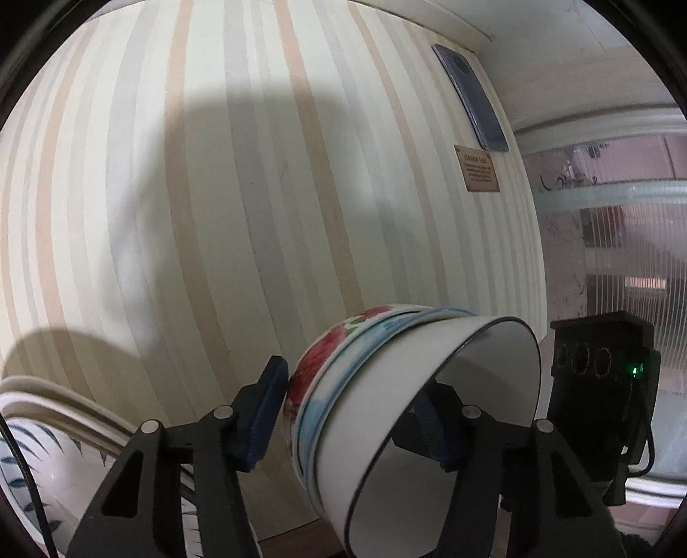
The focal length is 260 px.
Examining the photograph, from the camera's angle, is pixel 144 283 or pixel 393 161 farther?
pixel 393 161

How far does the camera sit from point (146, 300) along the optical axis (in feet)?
0.330

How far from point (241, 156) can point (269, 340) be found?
0.101 metres

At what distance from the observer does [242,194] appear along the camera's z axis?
0.124m

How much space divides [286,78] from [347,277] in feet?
0.466

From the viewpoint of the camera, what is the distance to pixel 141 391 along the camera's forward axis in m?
0.096

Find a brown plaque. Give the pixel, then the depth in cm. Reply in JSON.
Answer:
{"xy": [477, 170], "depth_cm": 22.5}

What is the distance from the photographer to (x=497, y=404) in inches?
4.35

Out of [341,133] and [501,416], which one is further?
[341,133]

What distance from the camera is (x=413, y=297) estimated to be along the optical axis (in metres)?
0.178

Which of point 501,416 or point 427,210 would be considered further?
point 427,210

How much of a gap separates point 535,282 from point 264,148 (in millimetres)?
364

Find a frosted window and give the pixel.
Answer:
(614, 241)

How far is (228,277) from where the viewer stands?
0.399 ft

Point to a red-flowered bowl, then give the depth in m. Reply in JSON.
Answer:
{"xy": [318, 365], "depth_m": 0.095}

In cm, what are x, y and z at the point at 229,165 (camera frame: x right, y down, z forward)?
(-6.2, -6.6, 11.9)

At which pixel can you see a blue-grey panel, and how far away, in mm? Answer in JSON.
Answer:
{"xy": [472, 99], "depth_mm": 227}

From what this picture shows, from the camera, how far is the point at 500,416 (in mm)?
107

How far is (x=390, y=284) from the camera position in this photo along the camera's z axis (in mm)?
168

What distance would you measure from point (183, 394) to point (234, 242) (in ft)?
0.274

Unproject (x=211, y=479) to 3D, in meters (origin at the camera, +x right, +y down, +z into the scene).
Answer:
(-0.033, 0.046, 0.045)
